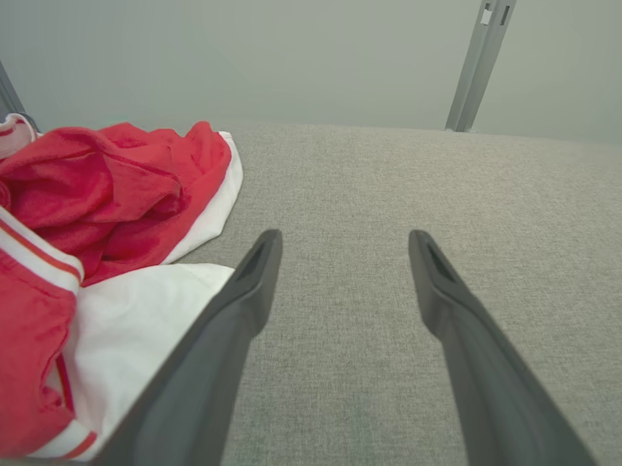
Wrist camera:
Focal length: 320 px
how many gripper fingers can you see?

two fingers

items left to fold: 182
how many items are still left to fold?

182 items

delta depth pixel 142,84 vs pixel 265,153?

34.2 centimetres

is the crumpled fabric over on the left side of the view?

yes, on the left

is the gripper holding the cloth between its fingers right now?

no, there's nothing between the fingers.

What distance separates the garment located at 50,226 from the camera?

19.2 centimetres

